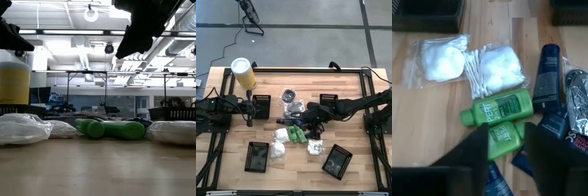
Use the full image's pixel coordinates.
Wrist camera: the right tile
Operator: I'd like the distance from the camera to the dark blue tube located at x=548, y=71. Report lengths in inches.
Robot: 10 in
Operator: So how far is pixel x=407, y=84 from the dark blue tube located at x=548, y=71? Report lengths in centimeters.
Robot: 22 cm
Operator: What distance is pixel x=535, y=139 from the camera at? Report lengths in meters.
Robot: 0.08 m
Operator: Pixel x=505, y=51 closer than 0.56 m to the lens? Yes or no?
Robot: Yes
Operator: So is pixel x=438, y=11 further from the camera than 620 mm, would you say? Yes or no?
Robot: No
